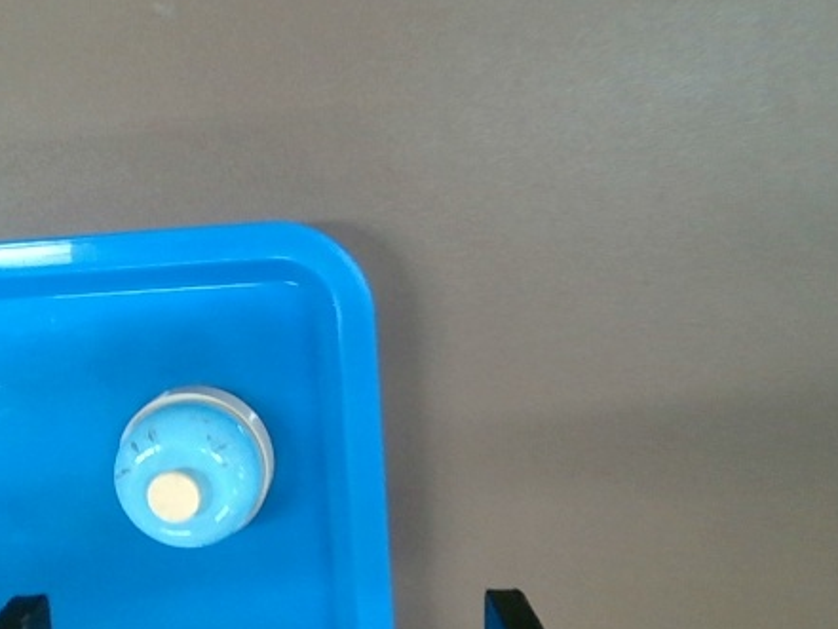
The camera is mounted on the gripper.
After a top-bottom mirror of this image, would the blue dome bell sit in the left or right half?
Left.
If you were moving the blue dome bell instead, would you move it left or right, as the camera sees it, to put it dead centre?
Right.
